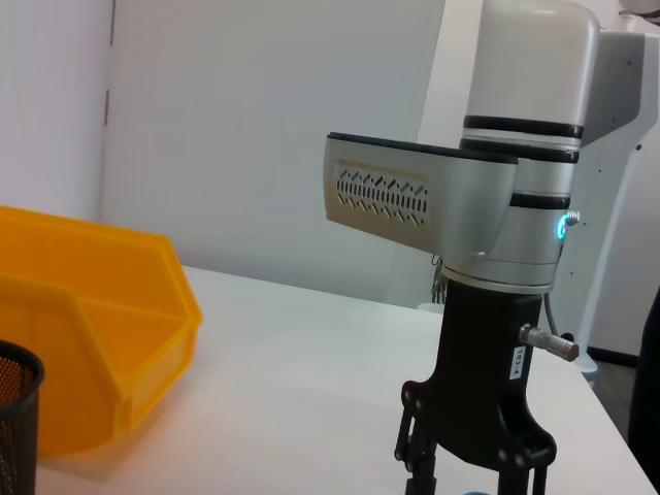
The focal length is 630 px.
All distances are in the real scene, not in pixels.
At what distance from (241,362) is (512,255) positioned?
34.9 cm

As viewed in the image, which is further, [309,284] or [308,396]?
[309,284]

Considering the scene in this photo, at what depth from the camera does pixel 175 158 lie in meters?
0.815

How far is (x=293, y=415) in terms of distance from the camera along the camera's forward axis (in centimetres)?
49.3

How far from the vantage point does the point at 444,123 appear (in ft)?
8.250

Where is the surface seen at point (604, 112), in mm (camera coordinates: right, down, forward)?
(825, -402, 1857)

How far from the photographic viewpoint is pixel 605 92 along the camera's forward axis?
1847 millimetres

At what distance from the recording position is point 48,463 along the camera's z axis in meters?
0.393

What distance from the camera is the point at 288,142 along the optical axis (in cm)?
79.6

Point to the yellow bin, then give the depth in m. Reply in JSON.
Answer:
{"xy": [93, 339], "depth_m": 0.358}

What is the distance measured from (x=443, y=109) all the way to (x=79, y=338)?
7.590ft

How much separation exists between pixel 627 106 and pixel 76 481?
6.172 ft

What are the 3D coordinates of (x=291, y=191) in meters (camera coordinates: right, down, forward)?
(-0.041, -0.076, 0.811)

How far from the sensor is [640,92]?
1.841 metres

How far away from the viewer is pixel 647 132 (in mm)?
1866

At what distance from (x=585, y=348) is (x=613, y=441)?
5.390 ft

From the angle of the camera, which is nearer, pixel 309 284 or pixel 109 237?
pixel 109 237

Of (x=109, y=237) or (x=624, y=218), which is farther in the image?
(x=624, y=218)
